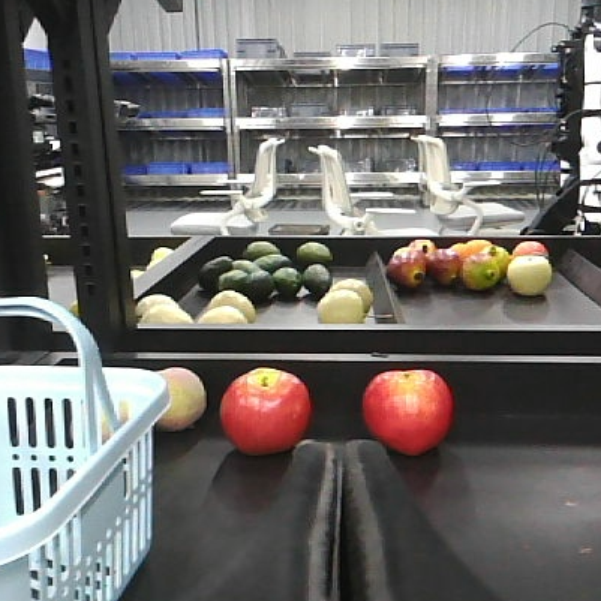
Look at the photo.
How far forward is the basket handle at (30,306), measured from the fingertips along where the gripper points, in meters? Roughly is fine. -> Looking down the gripper's axis, the fingertips are behind the basket handle at (30,306) by 0.34 meters.
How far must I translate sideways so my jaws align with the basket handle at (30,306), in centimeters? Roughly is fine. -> The left-right offset of the basket handle at (30,306) with respect to the end effector is 19 centimeters to the left.
